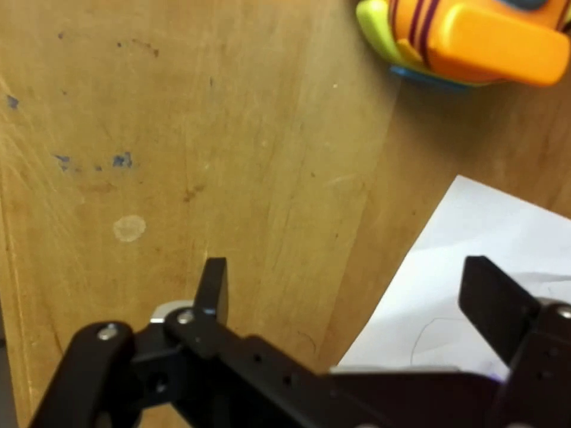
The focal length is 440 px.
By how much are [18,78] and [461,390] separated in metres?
0.19

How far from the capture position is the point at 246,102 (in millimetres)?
198

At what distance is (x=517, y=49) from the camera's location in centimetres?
14.1

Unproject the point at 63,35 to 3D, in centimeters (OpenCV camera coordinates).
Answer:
(-8.9, -7.2, 17.2)

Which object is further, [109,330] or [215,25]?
[215,25]

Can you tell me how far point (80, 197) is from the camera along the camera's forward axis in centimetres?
20.5

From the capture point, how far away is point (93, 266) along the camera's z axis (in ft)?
0.73

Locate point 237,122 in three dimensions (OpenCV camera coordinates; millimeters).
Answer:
(-23, -43, 201)

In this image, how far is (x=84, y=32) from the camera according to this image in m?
0.17

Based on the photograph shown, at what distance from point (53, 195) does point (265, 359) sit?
158 mm

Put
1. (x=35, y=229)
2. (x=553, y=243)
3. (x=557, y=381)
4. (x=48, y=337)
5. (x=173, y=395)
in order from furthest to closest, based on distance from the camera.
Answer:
(x=553, y=243)
(x=48, y=337)
(x=35, y=229)
(x=173, y=395)
(x=557, y=381)

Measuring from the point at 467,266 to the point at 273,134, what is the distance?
0.337ft

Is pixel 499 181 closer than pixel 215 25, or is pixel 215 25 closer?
pixel 215 25

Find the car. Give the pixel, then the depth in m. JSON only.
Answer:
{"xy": [495, 45], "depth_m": 0.140}

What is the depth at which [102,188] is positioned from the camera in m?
0.20

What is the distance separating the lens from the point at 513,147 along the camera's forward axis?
0.772ft

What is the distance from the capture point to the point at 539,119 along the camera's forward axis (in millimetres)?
230

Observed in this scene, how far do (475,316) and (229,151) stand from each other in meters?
0.12
